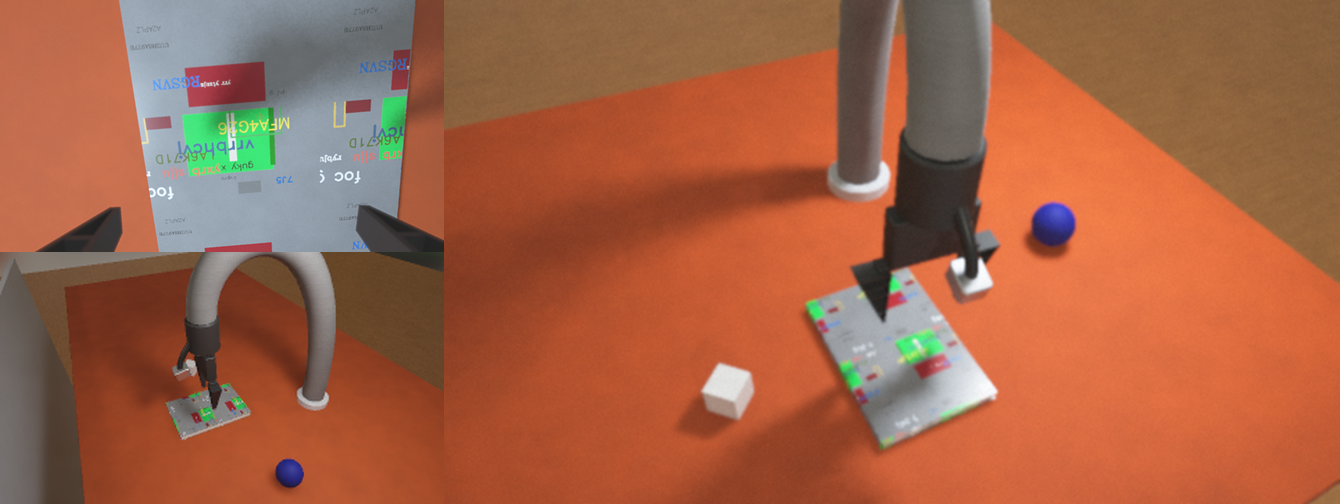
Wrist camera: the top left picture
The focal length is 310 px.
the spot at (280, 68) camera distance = 152 millimeters
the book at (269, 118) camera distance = 159 millimeters
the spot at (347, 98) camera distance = 157 millimeters
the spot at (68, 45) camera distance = 158 millimeters
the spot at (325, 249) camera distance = 181 millimeters
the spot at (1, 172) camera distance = 176 millimeters
